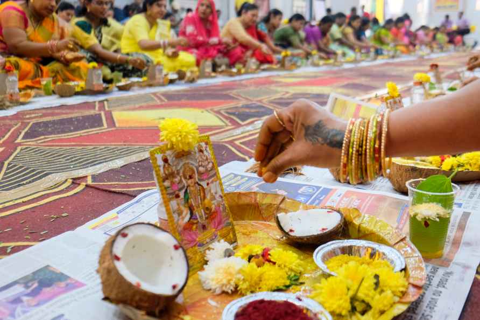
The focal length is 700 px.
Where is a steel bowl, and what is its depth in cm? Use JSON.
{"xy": [357, 251], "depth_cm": 72.9}
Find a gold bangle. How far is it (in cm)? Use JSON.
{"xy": [384, 143], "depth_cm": 70.3}
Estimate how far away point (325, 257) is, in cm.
72.1
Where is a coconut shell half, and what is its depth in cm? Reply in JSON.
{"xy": [143, 270], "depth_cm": 65.1}
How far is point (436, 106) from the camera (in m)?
0.677
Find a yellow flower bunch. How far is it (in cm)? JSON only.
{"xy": [360, 288], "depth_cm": 63.9}
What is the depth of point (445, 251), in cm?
81.6
